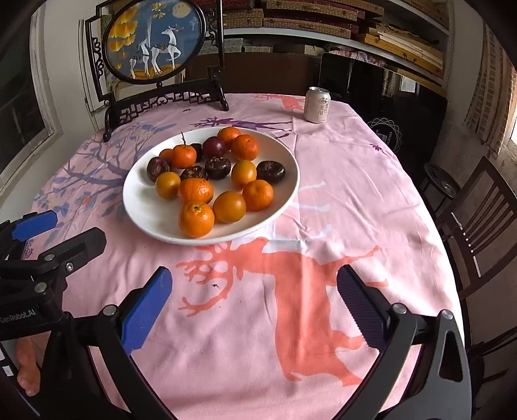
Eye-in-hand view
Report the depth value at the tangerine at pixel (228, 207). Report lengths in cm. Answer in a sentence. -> The depth of the tangerine at pixel (228, 207) is 21.7 centimetres.
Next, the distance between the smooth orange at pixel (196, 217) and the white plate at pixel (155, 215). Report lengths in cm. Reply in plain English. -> Straight-line distance, the smooth orange at pixel (196, 217) to the white plate at pixel (155, 215): 8.1 centimetres.
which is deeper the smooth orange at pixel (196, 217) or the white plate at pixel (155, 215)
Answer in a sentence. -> From the camera's viewpoint, the farther of the smooth orange at pixel (196, 217) and the white plate at pixel (155, 215) is the white plate.
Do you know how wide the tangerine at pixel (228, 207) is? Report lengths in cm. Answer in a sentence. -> For the tangerine at pixel (228, 207), the width is 3.7 centimetres.
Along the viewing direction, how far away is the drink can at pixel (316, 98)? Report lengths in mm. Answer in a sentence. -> Along the camera's viewing axis, the drink can at pixel (316, 98) is 415 millimetres out.
